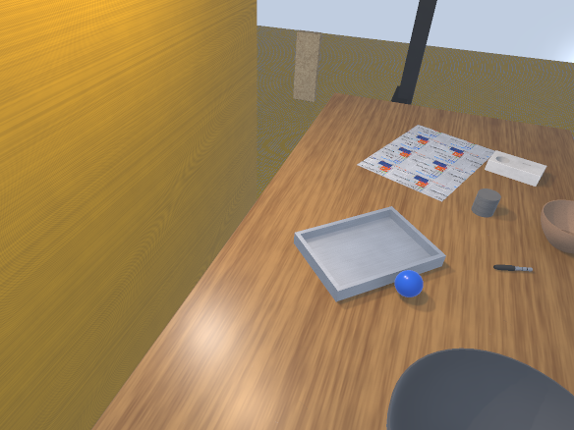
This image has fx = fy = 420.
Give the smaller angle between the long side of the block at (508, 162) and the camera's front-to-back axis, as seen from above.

55 deg.

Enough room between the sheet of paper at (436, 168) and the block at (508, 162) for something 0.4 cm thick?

Yes.

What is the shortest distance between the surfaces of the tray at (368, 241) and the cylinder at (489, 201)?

16.4 cm.

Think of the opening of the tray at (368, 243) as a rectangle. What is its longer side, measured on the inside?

19.5 cm.

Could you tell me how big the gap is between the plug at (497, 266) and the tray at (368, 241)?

8.7 cm.

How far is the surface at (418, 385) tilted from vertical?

26 deg.

